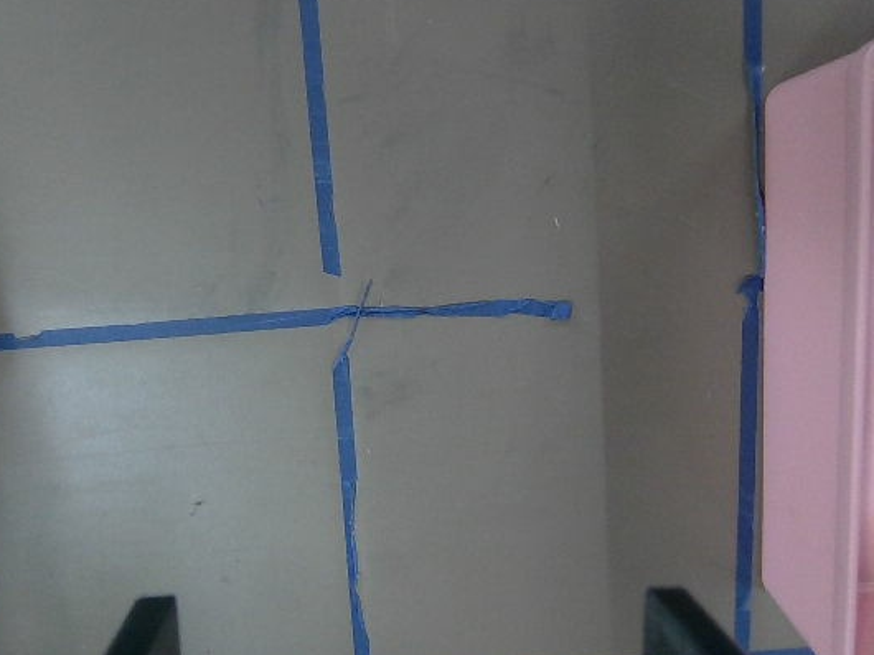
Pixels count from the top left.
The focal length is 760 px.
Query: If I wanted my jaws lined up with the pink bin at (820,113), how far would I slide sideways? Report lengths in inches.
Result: 8.2 to the right
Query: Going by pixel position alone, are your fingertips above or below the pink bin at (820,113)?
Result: below
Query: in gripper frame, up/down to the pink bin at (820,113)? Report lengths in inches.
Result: 5.6 up
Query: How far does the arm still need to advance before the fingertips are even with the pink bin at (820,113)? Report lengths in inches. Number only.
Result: 8.3
